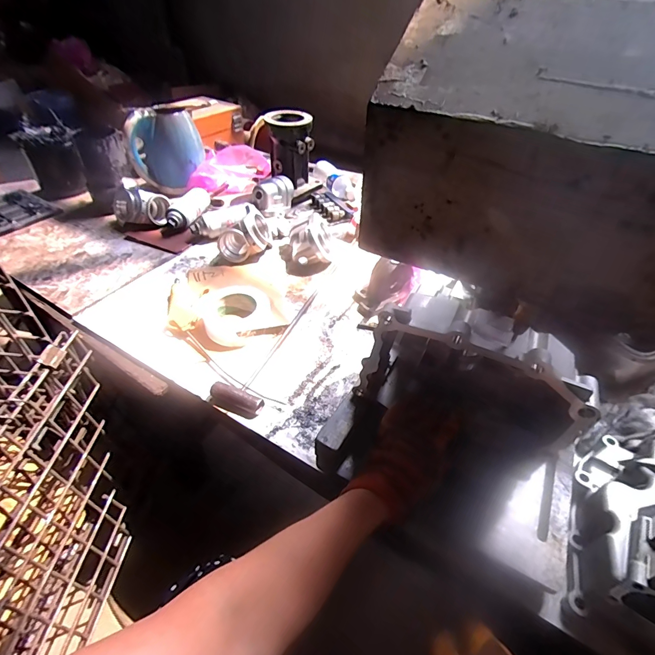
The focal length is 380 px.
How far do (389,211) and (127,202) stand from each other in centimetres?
88.2

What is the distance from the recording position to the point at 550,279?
0.254 meters

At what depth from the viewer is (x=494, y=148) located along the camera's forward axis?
21.6 centimetres

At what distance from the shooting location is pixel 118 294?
30.44 inches

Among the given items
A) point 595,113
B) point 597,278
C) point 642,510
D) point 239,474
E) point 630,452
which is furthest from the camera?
point 239,474

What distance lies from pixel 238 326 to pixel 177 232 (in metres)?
0.420

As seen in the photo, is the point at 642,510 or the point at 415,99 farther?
the point at 642,510

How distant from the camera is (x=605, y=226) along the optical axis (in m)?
0.216

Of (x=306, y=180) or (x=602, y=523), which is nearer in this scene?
(x=602, y=523)

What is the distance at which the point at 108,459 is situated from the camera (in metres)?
0.706

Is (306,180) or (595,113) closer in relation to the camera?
(595,113)

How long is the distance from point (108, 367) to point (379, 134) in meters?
0.676

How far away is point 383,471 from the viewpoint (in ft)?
1.424

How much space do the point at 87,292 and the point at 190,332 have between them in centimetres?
25.6

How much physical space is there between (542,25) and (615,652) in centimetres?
56.0

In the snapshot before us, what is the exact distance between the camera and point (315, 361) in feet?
2.163

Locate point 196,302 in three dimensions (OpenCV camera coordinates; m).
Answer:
(-0.256, -0.048, 0.749)

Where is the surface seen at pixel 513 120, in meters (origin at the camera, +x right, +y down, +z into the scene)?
(0.100, -0.112, 0.207)

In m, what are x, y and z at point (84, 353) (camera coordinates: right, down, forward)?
(-0.421, 0.045, 0.665)

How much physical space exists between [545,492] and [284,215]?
82.8cm

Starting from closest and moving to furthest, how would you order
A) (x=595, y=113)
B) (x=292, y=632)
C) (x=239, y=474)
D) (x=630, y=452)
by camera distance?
(x=595, y=113), (x=292, y=632), (x=630, y=452), (x=239, y=474)

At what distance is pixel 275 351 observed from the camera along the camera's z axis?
67.0cm

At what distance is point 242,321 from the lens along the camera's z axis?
67.2cm
